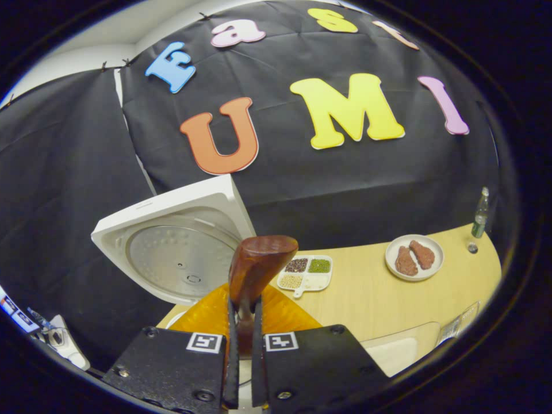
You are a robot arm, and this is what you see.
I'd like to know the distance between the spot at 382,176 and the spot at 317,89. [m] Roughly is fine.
Around 0.39 meters.
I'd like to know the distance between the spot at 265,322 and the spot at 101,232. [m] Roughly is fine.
Around 0.22 meters.
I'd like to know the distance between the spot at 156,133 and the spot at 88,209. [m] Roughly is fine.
Around 0.57 meters.
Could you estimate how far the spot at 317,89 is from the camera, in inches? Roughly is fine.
Around 20 inches.
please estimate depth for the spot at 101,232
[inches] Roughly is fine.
Around 6 inches.
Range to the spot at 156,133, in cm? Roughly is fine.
Around 58 centimeters.
